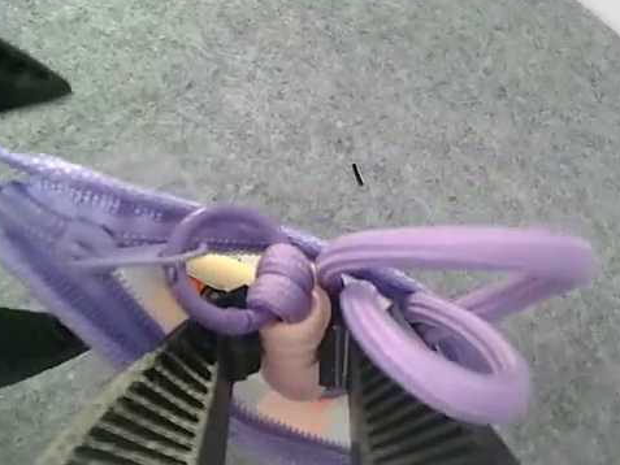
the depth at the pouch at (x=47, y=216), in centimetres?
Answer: Approx. 11.5 centimetres.
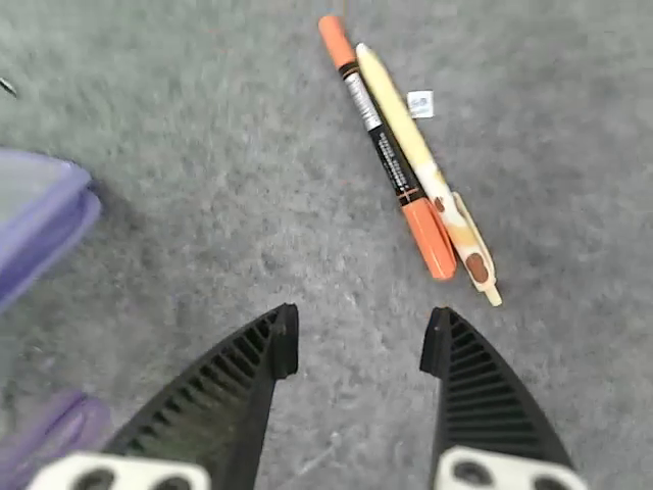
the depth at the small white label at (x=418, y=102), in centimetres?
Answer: Approx. 23.5 centimetres.
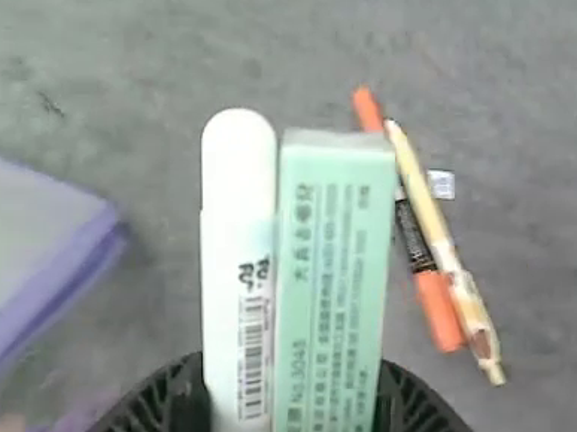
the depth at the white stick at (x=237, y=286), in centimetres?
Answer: Approx. 11.3 centimetres.
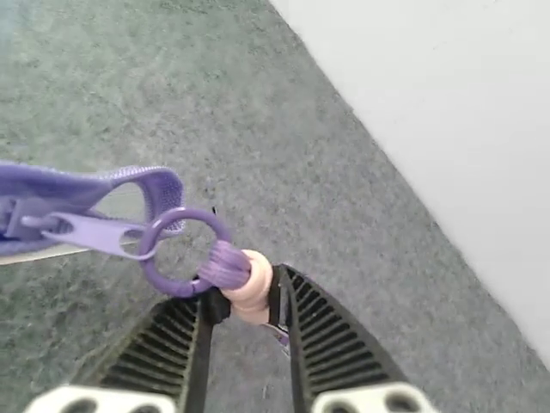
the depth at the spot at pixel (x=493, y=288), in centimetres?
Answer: Approx. 45.3 centimetres.
